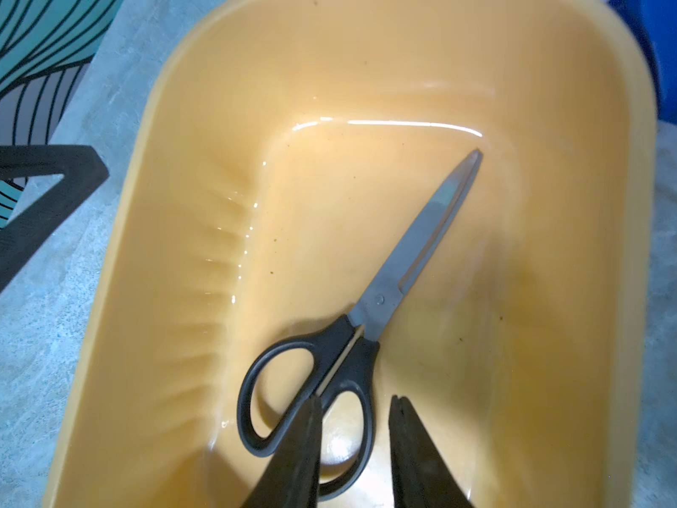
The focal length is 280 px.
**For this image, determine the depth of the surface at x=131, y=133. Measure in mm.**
Looks like 210 mm.

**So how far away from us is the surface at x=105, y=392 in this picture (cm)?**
Around 11.3 cm.

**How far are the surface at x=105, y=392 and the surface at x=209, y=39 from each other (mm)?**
Close to 137 mm.

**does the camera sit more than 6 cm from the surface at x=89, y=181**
Yes.

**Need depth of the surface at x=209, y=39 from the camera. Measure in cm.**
The surface at x=209, y=39 sits about 12.0 cm away.

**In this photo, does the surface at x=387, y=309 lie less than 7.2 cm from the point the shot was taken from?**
No.

